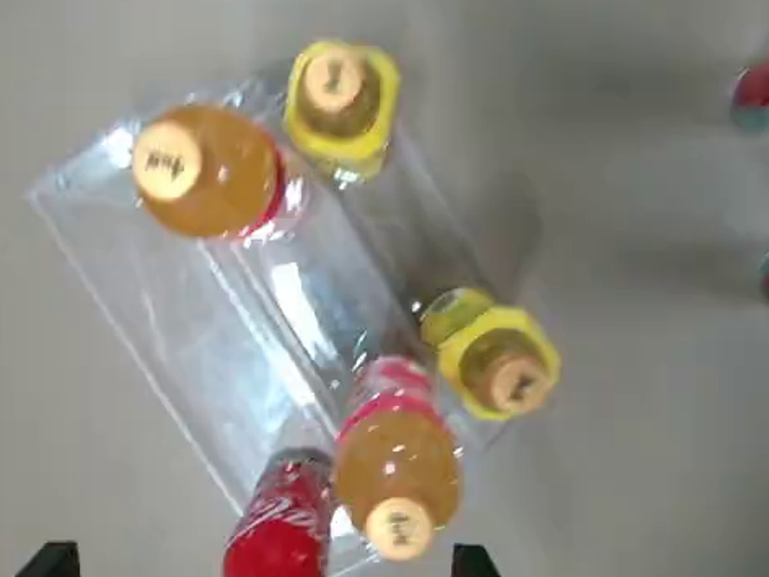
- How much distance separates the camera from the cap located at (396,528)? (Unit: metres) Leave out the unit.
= 0.266
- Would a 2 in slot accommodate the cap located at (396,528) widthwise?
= Yes
